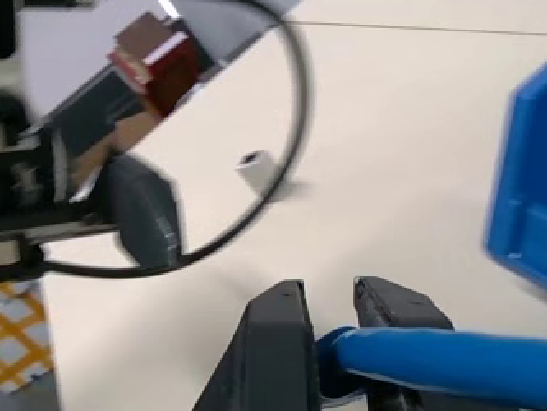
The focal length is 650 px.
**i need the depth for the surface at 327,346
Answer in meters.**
0.085m

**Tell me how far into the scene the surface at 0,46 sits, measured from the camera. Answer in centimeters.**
19.6cm

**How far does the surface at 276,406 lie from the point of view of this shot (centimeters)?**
6.5cm

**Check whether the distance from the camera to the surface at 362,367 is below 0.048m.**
no

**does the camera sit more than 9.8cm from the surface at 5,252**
yes

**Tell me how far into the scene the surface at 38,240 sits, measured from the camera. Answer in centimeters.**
20.5cm

